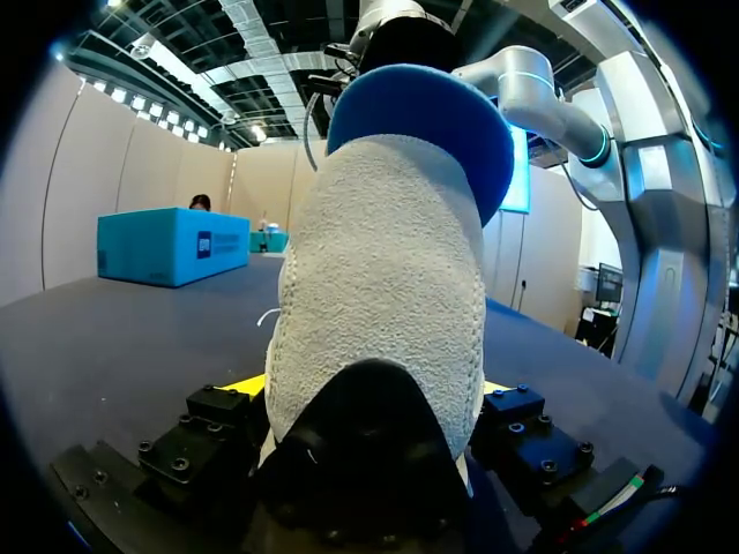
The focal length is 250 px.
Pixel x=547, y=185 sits 1.931m from the camera.
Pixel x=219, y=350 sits 0.178m from the camera.
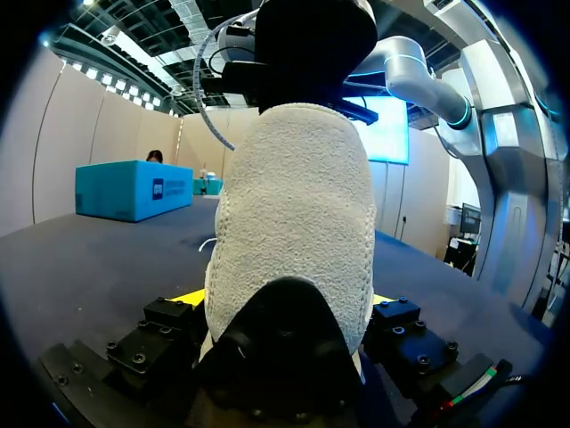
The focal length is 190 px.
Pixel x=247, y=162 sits 0.061m from the camera.
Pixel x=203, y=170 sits 1.806m from the camera.
